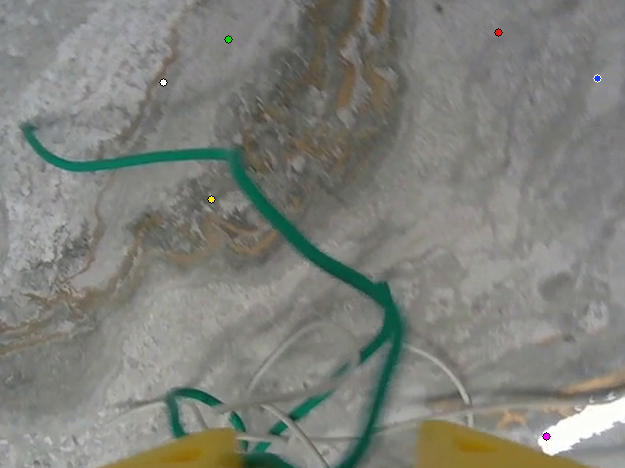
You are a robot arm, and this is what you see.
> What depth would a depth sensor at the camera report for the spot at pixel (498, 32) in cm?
14.8 centimetres
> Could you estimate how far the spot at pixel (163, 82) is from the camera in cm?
16.7 centimetres
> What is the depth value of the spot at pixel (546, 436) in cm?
15.1 centimetres
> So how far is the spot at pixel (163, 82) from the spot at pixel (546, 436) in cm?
16.1 centimetres
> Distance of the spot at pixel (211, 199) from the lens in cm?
16.6 centimetres
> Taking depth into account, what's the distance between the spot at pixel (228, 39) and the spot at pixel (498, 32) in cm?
8.0 centimetres
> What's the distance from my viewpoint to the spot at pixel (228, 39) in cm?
16.2 centimetres
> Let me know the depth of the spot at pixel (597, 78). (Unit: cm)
14.3 centimetres
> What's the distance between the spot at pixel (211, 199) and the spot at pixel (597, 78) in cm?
11.8 centimetres
